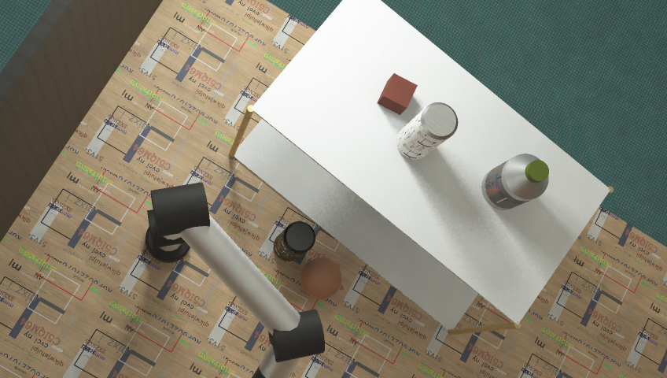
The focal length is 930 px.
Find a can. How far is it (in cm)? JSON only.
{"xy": [427, 131], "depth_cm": 125.8}
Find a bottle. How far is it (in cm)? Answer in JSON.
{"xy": [515, 182], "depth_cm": 129.9}
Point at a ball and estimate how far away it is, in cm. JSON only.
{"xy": [321, 278], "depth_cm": 157.3}
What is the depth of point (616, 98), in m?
2.609
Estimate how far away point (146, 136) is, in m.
1.631
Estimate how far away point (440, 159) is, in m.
1.396
